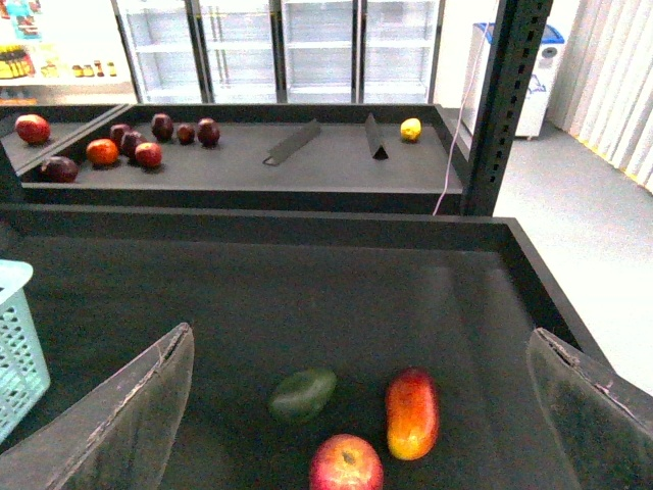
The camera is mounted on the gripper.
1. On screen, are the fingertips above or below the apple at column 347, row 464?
above
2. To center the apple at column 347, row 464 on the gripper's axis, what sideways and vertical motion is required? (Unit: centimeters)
right: 1.3 cm, then down: 32.7 cm
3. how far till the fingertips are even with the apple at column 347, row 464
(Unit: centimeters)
17.1 cm
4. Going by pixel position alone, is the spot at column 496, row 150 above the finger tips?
yes
